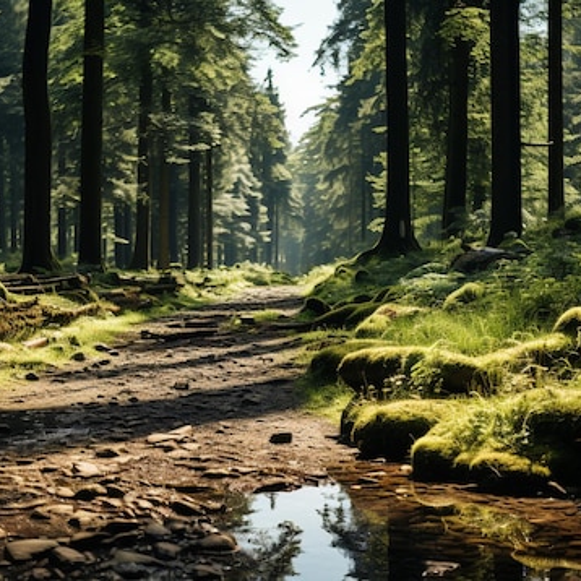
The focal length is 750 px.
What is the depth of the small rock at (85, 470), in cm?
541.8
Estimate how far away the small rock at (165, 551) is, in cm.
386.4
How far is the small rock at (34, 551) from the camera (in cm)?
383.6
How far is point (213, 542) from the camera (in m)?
3.96
